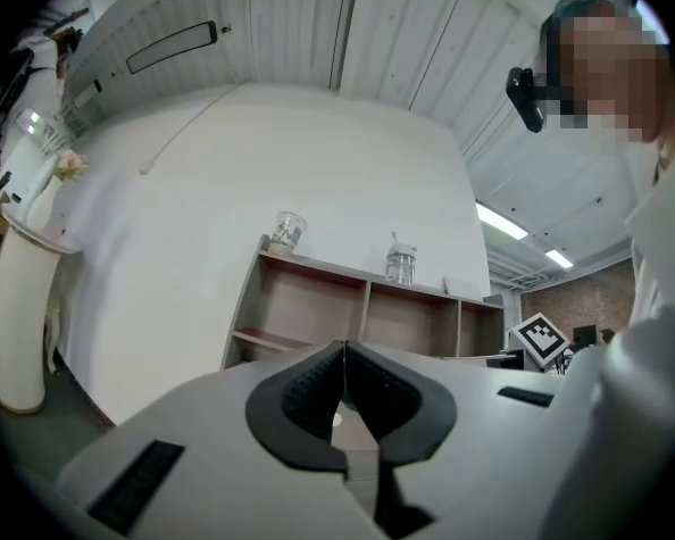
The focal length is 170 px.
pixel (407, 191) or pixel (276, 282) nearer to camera pixel (276, 282)
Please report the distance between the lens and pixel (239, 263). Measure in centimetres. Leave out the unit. 55.0
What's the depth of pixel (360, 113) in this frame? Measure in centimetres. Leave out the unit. 93.7
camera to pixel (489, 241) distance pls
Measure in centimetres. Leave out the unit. 249.9
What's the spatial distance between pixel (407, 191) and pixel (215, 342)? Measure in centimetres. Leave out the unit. 99.7
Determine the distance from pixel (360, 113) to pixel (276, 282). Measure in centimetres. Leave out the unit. 126.8
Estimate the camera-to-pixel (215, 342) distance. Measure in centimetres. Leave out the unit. 46.9
